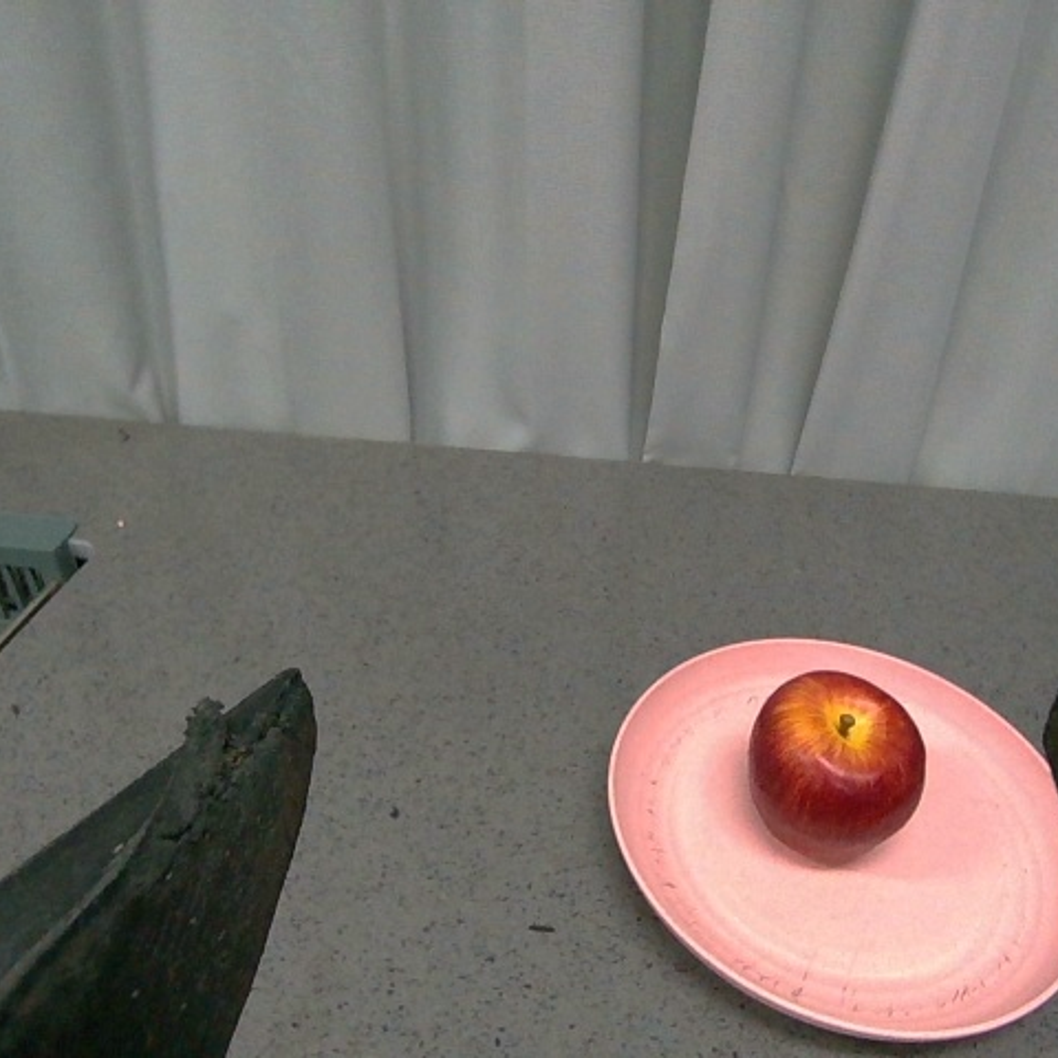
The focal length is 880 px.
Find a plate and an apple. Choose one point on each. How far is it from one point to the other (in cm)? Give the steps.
Plate: at (942, 935), depth ≈ 38.6 cm
Apple: at (836, 743), depth ≈ 38.5 cm
Offset in the image plane ≈ 9.8 cm
Depth offset = 38.6 − 38.5 = 0.1 cm
Total distance = √(offset in the image plane² + depth offset²) = √(9.8² + 0.1²) = 9.8 cm
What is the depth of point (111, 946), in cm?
6.4
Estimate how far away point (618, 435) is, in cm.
74.3
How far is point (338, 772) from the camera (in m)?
0.453
